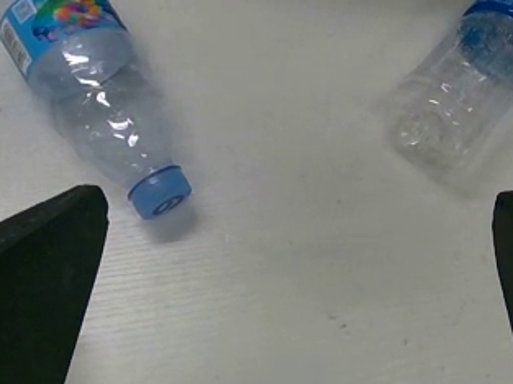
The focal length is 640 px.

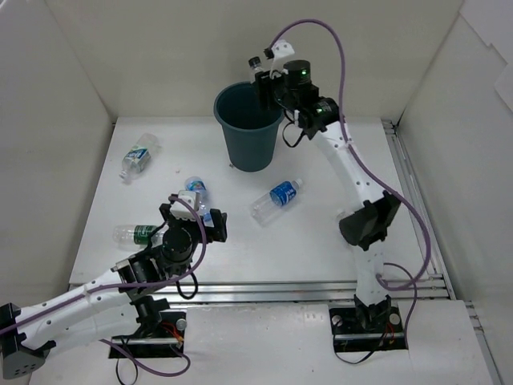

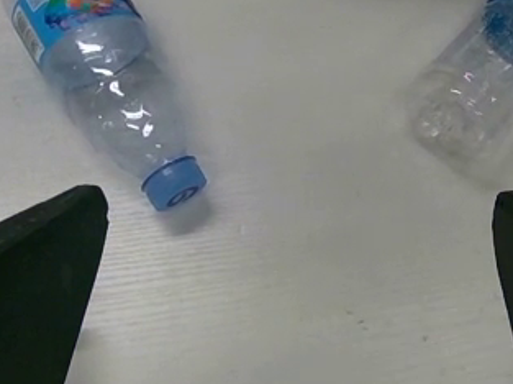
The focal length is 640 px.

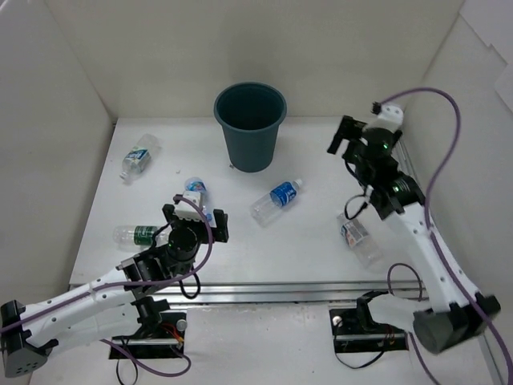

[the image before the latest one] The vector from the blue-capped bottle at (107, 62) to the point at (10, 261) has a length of 25 cm.
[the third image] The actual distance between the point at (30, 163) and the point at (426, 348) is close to 25 cm.
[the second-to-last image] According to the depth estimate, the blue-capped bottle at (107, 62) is 35 cm from the camera.
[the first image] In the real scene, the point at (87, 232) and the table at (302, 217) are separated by 25 cm, point to point.
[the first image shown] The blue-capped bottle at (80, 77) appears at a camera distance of 35 cm.
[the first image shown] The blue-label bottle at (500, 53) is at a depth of 39 cm.
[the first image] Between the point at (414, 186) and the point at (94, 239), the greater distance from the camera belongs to the point at (414, 186).
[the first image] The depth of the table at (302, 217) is 39 cm.
